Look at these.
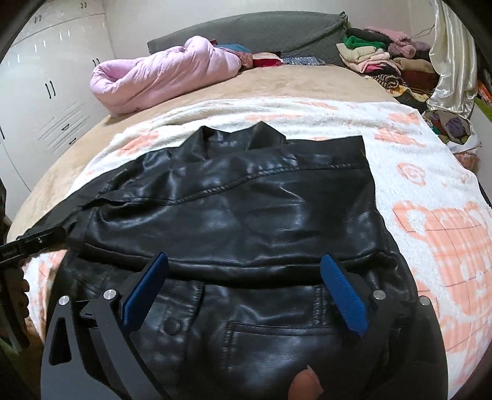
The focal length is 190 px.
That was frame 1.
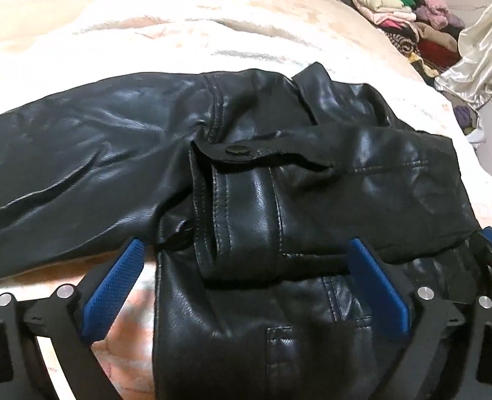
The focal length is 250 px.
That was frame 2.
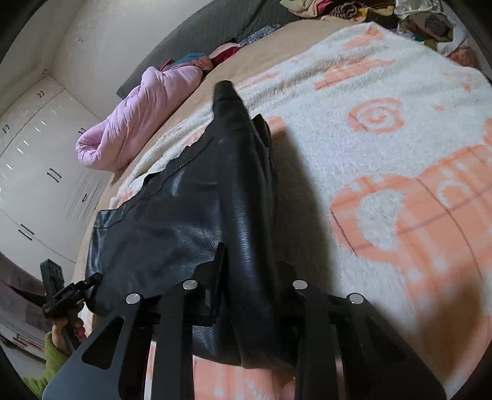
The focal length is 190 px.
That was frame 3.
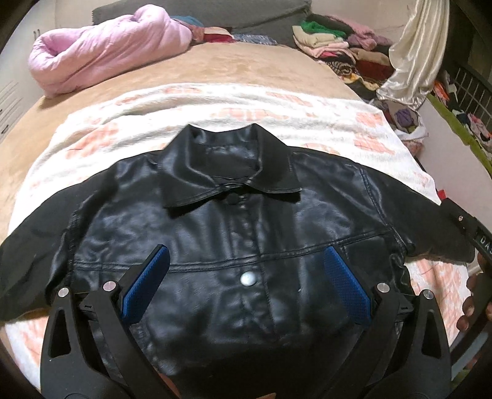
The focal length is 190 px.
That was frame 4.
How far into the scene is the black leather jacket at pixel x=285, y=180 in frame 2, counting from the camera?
17.5 centimeters or so.
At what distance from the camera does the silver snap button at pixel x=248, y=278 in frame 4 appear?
Looks like 18.4 centimeters.
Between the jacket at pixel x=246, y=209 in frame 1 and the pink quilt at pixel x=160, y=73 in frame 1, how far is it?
It comes to 93.3 centimeters.
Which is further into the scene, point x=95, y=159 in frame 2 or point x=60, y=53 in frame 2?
point x=60, y=53 in frame 2
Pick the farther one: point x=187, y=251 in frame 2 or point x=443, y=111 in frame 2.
The farther one is point x=443, y=111 in frame 2.
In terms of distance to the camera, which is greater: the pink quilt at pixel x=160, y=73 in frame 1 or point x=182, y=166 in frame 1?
My answer is the pink quilt at pixel x=160, y=73 in frame 1.
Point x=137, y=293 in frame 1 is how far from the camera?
About 6.9 centimeters from the camera.
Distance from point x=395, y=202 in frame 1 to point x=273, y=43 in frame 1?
Estimated: 187.5 centimeters.
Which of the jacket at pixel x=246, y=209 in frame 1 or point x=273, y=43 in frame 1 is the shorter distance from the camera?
The jacket at pixel x=246, y=209 in frame 1 is nearer.
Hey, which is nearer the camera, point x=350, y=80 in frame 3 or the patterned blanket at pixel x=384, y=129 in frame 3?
Should be the patterned blanket at pixel x=384, y=129 in frame 3.
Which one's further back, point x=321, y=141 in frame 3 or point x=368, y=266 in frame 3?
Point x=321, y=141 in frame 3 sits farther back.
